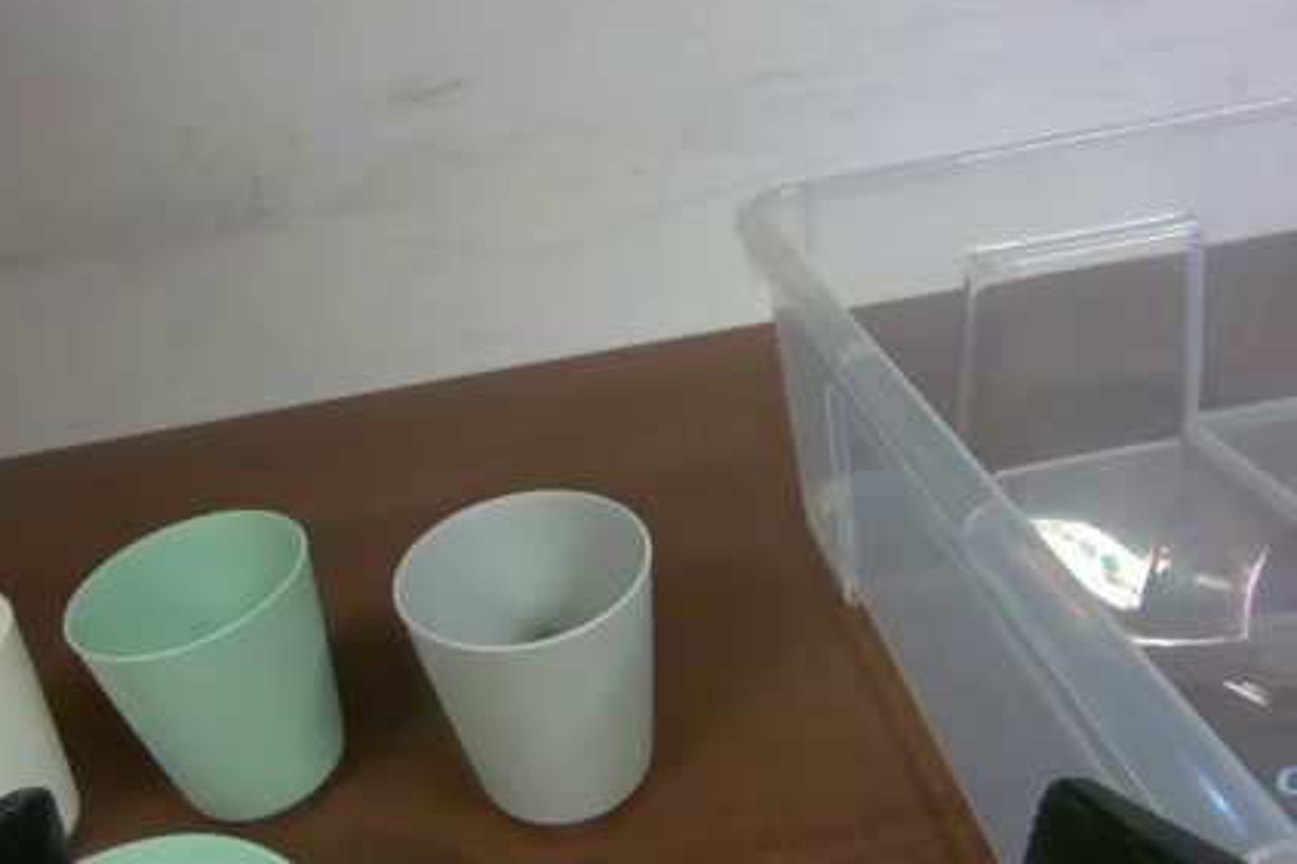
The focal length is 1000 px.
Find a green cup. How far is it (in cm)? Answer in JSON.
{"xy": [256, 714], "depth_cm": 30.8}
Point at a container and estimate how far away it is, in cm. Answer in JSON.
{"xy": [1163, 333], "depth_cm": 40.7}
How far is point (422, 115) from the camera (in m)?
0.556
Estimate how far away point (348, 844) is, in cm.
32.3
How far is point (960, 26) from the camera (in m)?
0.546
